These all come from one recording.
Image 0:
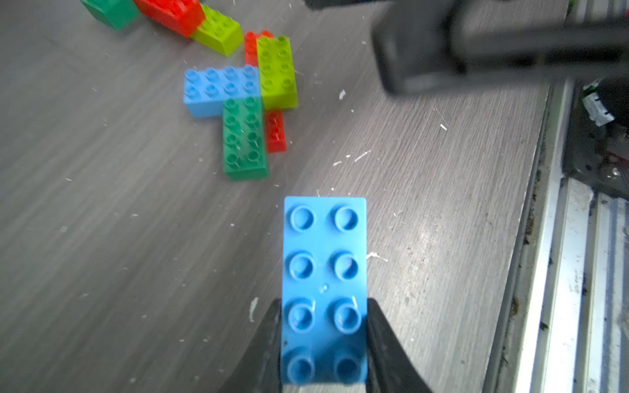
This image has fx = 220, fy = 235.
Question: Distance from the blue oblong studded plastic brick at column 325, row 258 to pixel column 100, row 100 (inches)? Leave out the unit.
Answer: 11.4

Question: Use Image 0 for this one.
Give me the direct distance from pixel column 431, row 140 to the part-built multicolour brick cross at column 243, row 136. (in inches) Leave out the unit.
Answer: 7.5

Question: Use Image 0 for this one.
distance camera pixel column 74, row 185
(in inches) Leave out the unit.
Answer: 7.7

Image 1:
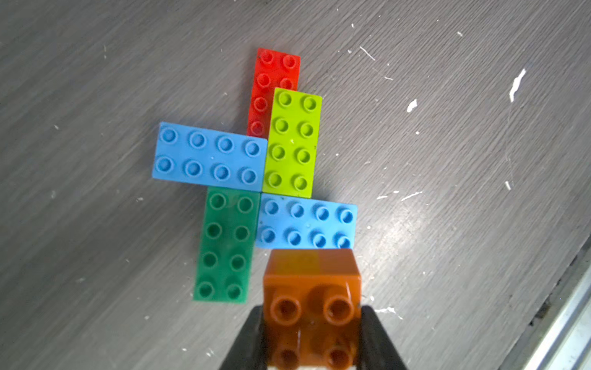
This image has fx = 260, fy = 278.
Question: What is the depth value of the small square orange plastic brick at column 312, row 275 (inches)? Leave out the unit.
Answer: 3.2

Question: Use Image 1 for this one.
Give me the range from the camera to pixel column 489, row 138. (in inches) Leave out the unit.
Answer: 9.0

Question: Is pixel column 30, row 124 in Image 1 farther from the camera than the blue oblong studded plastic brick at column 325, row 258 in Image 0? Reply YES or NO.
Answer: YES

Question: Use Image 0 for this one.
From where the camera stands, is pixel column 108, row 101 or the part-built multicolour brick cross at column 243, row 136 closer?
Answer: part-built multicolour brick cross at column 243, row 136

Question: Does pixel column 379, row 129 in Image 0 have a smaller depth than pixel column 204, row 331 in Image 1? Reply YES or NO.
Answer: NO

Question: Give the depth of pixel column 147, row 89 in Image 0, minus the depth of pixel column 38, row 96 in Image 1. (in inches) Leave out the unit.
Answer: 2.0

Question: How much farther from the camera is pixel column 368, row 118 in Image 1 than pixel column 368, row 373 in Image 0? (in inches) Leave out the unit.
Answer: 5.2

